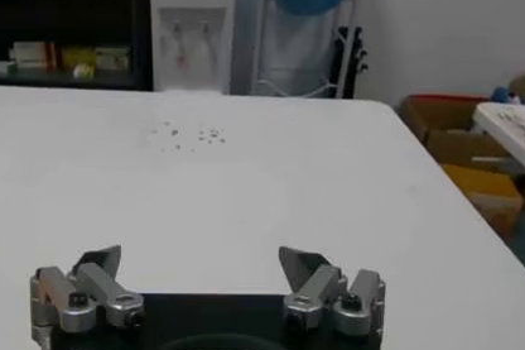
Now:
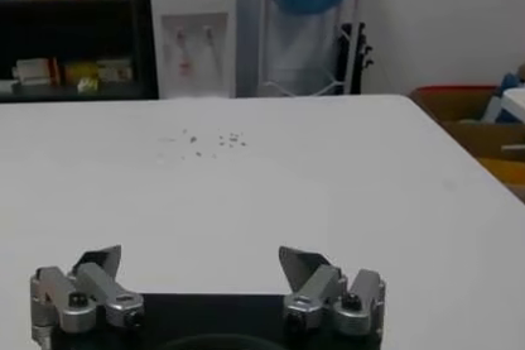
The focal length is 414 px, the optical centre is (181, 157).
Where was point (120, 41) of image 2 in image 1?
[118, 29]
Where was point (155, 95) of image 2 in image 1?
[150, 86]
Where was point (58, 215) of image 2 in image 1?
[37, 198]
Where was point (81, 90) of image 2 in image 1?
[77, 76]
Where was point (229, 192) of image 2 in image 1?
[203, 186]
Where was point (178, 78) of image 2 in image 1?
[173, 71]
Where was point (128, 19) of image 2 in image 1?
[127, 8]
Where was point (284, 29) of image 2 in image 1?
[281, 29]
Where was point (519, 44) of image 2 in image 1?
[511, 58]
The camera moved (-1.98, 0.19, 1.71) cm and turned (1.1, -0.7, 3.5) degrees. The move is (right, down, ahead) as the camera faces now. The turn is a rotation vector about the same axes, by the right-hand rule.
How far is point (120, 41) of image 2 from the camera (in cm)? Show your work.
In image 1: (118, 29)
Lens distortion: small
With the camera's turn undone = (118, 29) rotated by (-1.1, 0.7, -3.5) degrees = (116, 42)
Parallax in x = 116 - 120 = -4 px, too small to triangulate
Depth by eye ~ 188.6 cm
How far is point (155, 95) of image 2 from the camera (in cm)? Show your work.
In image 1: (150, 86)
Lens distortion: small
With the camera's turn undone = (150, 86) rotated by (-1.1, 0.7, -3.5) degrees = (151, 96)
Parallax in x = 151 - 155 = -4 px, too small to triangulate
Depth by eye ~ 183.9 cm
